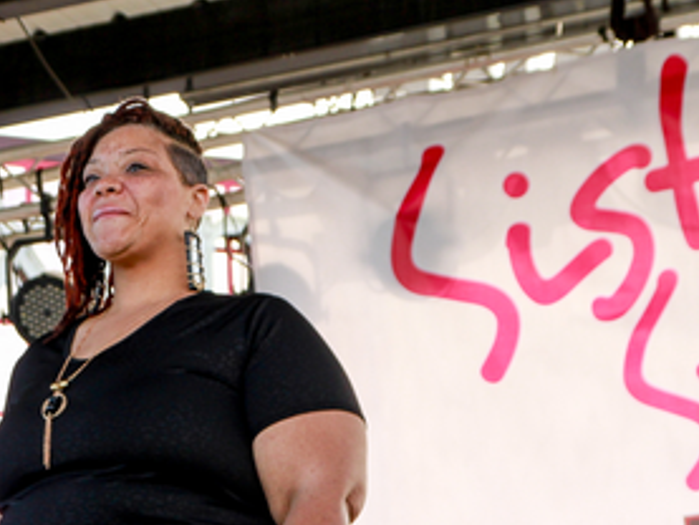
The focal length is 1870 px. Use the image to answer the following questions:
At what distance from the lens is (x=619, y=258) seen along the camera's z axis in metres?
4.17

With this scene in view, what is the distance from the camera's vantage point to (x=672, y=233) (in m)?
4.15

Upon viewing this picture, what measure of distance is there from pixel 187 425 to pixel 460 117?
267cm

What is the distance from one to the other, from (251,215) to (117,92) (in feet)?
5.05

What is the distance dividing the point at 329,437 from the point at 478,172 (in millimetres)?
2577

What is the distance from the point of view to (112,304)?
202cm

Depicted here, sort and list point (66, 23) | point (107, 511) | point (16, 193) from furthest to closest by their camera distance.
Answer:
point (16, 193), point (66, 23), point (107, 511)

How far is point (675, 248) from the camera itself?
4140 mm

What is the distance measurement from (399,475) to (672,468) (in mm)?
583

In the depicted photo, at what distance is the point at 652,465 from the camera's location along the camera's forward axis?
13.2 feet

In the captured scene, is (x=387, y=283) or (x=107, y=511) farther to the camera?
(x=387, y=283)

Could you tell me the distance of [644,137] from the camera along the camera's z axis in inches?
165

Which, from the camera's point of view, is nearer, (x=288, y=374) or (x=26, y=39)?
(x=288, y=374)

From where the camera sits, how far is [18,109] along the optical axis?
592 cm

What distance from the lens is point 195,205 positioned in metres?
2.04

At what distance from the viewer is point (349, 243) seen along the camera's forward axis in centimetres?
436

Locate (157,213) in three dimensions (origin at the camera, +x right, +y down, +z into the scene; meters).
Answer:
(-0.20, -0.05, 1.98)

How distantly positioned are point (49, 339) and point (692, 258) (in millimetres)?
2394

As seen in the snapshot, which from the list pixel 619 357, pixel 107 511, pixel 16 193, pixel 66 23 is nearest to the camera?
pixel 107 511

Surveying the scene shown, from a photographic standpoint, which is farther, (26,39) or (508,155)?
(26,39)

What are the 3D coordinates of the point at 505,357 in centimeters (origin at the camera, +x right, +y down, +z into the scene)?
(34, 21, 417)

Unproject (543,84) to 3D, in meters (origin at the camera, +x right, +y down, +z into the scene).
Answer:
(0.43, -0.40, 4.28)

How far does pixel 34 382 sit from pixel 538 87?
2.55 m
